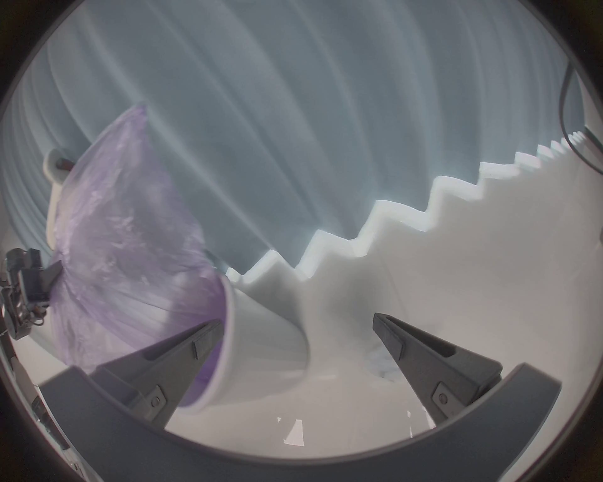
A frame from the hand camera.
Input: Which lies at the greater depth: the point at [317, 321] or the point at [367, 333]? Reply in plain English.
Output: The farther one is the point at [317, 321].
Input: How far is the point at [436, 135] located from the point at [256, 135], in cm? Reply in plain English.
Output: Straight line: 35.7 cm.
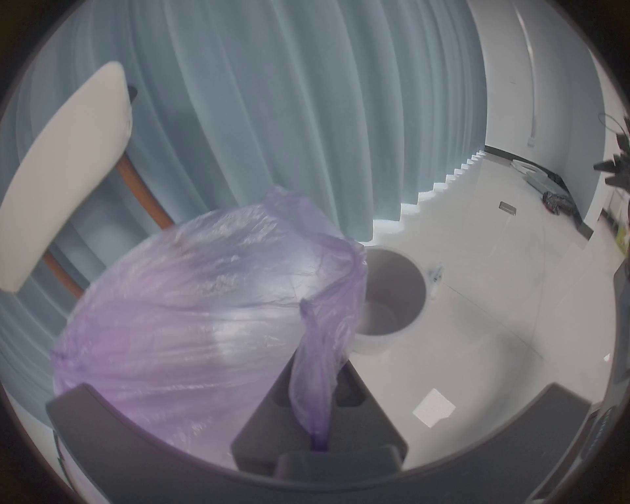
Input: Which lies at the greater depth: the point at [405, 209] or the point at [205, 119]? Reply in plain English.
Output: The farther one is the point at [405, 209].
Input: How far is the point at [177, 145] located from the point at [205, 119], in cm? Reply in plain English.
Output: Straight line: 8.5 cm.
